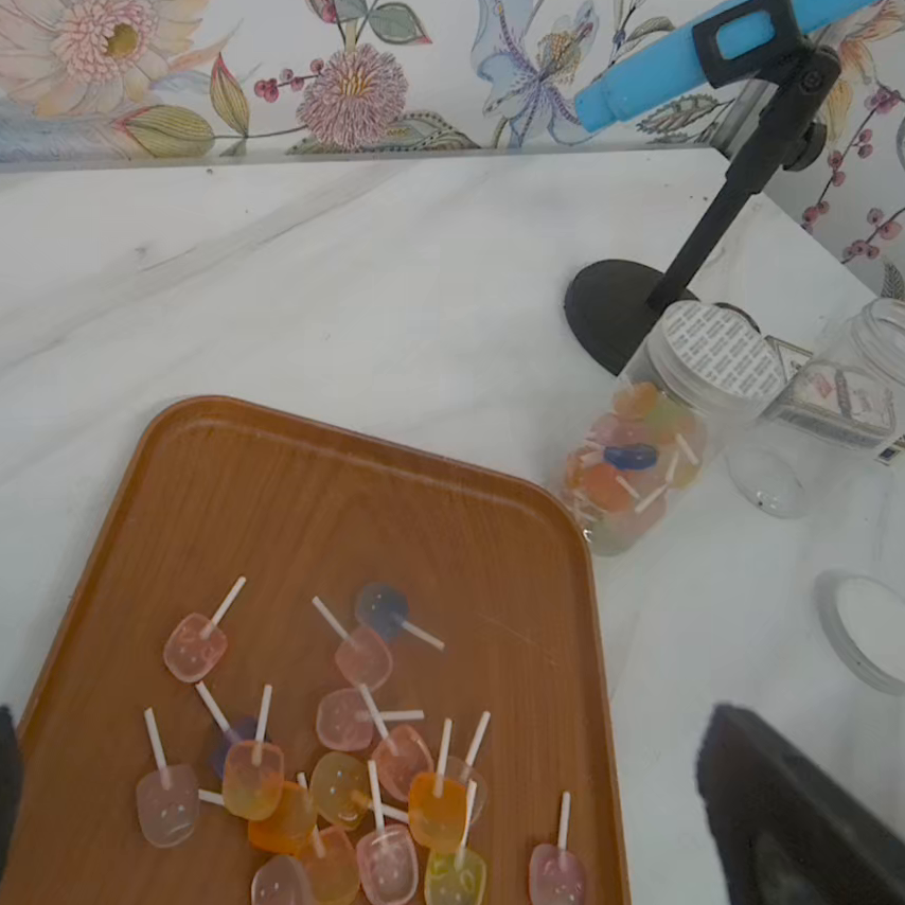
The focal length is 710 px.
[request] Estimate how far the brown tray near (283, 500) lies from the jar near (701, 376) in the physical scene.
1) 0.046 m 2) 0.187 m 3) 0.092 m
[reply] 2)
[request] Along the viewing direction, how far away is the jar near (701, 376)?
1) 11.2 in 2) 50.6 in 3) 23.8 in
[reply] 1)
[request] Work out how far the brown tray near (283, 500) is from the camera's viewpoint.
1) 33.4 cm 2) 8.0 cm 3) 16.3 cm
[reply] 1)
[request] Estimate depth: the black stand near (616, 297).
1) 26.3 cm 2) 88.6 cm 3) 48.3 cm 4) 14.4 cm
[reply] 3)
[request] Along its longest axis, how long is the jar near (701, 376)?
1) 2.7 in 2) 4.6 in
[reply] 2)
